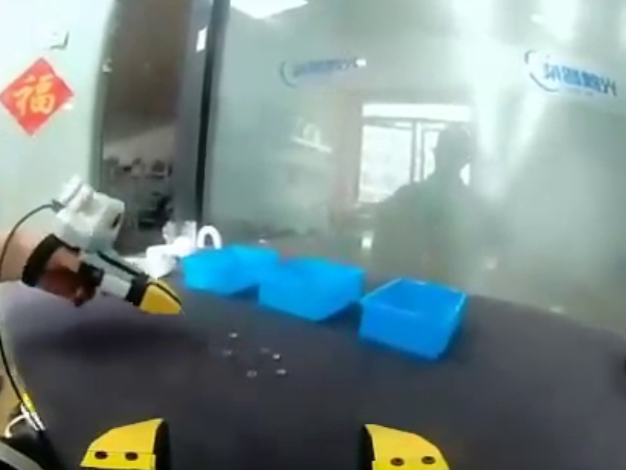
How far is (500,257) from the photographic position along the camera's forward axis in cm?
61.7

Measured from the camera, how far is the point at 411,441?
0.084 metres

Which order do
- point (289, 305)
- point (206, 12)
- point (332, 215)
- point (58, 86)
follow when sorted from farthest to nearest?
point (58, 86), point (206, 12), point (332, 215), point (289, 305)

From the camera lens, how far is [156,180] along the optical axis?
144.3cm

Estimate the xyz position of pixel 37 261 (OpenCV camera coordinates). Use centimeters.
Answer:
(-30.3, 1.9, 26.3)

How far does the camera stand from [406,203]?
716mm

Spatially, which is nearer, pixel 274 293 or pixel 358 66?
pixel 274 293

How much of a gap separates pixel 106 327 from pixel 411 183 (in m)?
0.650

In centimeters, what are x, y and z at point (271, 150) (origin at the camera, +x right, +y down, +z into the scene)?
(-11.3, -24.0, 88.7)

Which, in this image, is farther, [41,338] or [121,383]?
[41,338]

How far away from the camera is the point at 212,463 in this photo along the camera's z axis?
0.544 feet

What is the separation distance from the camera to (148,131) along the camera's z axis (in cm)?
136.0

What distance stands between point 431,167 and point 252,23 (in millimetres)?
718

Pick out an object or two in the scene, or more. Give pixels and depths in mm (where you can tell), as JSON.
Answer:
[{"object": "bins", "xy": [309, 286], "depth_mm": 433}, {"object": "glass wall", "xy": [454, 128]}]

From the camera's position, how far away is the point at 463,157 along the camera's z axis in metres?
0.640

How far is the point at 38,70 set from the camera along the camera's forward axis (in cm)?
107.9

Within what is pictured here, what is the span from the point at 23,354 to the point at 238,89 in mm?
916

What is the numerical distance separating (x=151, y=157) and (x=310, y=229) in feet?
3.339
